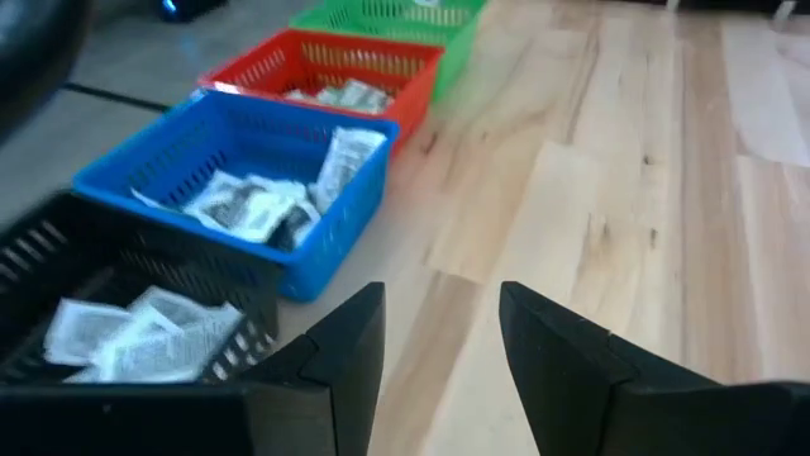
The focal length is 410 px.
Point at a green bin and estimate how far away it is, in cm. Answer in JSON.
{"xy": [389, 19], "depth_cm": 42.8}
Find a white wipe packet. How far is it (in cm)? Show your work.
Position in the image: (356, 143)
Edges: (313, 191), (364, 129)
Span in the image = sqrt((364 - 313)^2 + (191 - 129)^2) = 80 px
Real span: about 5.2 cm
Distance from the camera = focal length * real span / span in the image = 410 * 5.2 / 80 = 26.6 cm
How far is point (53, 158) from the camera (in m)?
1.89
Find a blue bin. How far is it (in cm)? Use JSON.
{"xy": [241, 134], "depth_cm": 30.0}
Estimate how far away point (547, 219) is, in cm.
26.1
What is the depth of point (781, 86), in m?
0.35
